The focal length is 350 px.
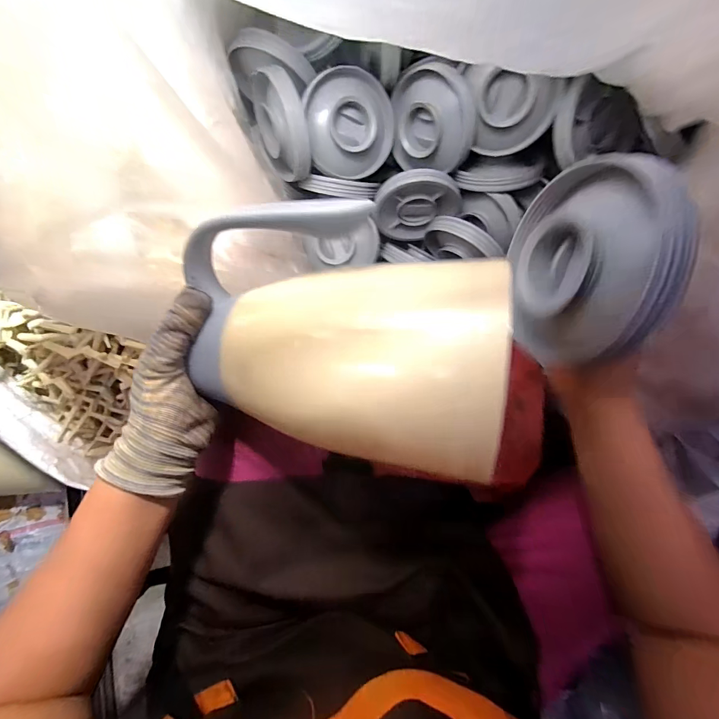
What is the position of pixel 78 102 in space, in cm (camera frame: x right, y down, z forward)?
(-22.2, -20.3, 27.4)

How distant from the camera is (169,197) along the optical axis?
37.4cm

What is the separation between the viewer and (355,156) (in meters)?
0.531

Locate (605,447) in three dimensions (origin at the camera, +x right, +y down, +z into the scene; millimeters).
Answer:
(184, 65, 260)

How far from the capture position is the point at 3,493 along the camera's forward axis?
586 millimetres

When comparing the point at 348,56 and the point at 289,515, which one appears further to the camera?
the point at 348,56

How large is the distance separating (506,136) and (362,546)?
553 mm

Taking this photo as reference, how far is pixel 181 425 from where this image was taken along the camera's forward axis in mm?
247

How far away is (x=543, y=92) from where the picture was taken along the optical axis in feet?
1.446

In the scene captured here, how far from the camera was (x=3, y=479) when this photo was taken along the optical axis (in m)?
0.579

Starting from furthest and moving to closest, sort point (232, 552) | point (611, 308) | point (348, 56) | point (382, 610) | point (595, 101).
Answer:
point (348, 56) > point (595, 101) > point (382, 610) > point (232, 552) > point (611, 308)

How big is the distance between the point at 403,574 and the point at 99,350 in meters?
0.401

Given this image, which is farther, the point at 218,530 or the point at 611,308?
the point at 218,530

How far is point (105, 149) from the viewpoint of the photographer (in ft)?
0.989

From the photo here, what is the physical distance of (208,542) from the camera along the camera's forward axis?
0.335m

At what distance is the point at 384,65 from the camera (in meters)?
0.469

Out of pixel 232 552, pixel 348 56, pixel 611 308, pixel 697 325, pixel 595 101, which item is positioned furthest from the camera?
pixel 348 56

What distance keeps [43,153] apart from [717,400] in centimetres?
55.2

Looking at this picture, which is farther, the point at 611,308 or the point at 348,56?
the point at 348,56

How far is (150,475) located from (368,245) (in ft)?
1.496

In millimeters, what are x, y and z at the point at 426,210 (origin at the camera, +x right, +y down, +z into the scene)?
(107, -238, 556)

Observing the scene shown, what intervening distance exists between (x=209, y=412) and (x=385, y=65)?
50.4cm

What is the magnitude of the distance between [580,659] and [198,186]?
26.10 inches
